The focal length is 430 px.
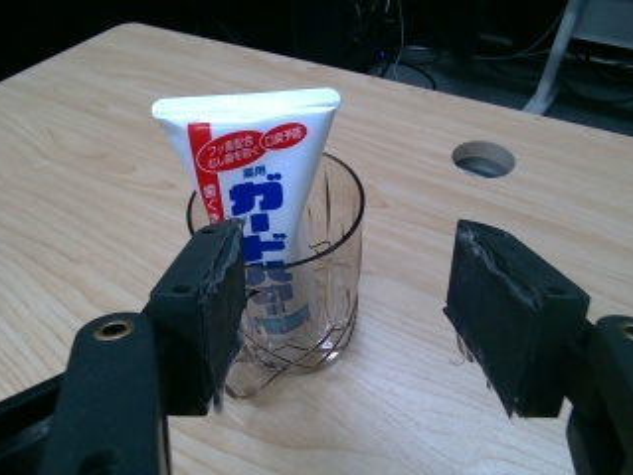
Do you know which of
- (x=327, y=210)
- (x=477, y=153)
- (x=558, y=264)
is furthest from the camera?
(x=477, y=153)

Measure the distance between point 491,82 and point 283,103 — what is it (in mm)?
1707

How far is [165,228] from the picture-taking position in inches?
12.71

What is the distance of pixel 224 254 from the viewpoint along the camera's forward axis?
0.09 m

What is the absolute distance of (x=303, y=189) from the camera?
0.500ft

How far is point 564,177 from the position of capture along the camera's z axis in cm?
33.2

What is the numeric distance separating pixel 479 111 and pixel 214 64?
11.97 inches

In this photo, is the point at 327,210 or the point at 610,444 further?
the point at 327,210

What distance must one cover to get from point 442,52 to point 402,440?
6.071 ft

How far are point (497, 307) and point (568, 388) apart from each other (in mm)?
17

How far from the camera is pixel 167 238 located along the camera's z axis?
0.32 metres

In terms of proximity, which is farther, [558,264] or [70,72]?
[70,72]

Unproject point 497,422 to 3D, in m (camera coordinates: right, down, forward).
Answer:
(0.090, 0.092, 0.214)

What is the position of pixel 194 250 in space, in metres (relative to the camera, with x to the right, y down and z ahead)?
(-0.025, 0.003, 0.087)

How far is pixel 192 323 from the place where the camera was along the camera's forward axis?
0.07m

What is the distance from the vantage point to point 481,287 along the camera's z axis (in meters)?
0.09

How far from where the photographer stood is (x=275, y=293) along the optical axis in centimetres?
17.5

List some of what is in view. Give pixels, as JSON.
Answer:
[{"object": "glass", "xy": [295, 297]}]
